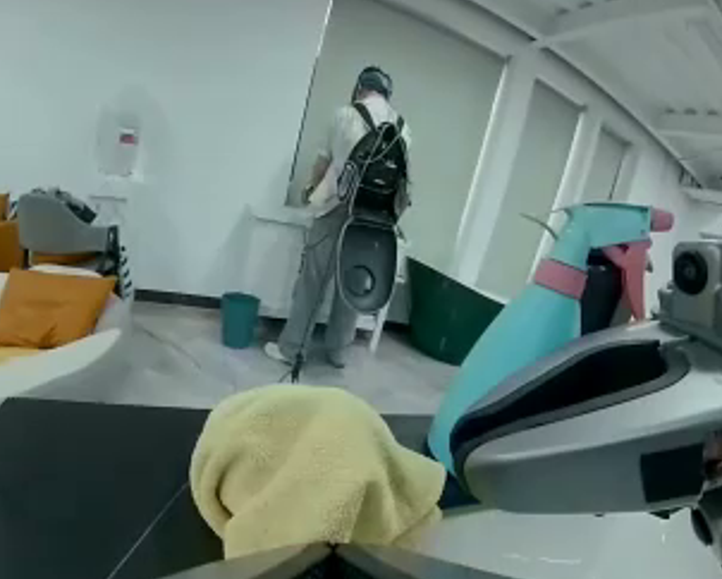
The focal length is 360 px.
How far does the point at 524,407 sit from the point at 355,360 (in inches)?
89.39

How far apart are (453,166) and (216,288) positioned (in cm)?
222.9

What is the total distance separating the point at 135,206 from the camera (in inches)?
85.73

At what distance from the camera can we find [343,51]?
2590mm

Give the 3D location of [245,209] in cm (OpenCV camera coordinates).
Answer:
(-83.2, -60.1, 258.3)

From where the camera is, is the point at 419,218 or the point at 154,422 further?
the point at 419,218

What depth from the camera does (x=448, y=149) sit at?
308.8 cm

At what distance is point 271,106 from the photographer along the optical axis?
246.6cm

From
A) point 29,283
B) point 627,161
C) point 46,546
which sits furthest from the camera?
point 627,161

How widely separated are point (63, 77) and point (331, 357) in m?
2.635

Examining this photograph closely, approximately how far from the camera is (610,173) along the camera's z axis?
3717 mm

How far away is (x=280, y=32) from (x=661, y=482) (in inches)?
118.46

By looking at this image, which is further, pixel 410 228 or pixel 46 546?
pixel 410 228

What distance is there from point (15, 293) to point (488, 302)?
2814 millimetres

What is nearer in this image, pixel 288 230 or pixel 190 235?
pixel 288 230

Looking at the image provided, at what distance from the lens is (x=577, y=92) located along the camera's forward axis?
124.92 inches

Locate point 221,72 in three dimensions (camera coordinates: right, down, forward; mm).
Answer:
(-920, -1517, 2282)

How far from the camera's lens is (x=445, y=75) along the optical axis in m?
2.891

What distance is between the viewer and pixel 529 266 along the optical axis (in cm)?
363.9

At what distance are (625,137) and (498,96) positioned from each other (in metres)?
1.720

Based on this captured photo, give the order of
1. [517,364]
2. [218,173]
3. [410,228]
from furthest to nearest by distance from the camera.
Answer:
1. [410,228]
2. [218,173]
3. [517,364]

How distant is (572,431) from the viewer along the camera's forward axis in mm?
92

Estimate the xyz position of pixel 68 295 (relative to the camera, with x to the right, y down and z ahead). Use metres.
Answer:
(-1.212, -0.027, 1.256)
